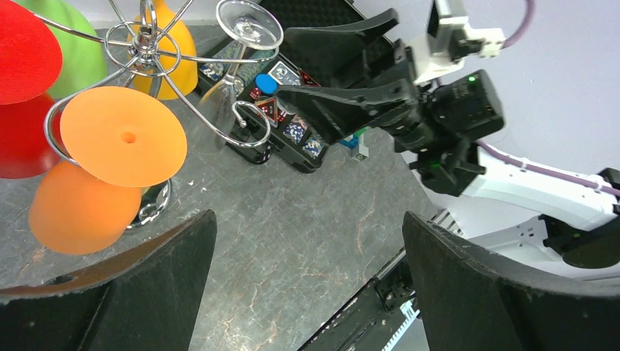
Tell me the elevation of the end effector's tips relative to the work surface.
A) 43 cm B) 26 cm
A)

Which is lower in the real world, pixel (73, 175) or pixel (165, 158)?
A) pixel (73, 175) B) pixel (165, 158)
A)

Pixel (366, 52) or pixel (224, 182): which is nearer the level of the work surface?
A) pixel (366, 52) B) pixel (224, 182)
B)

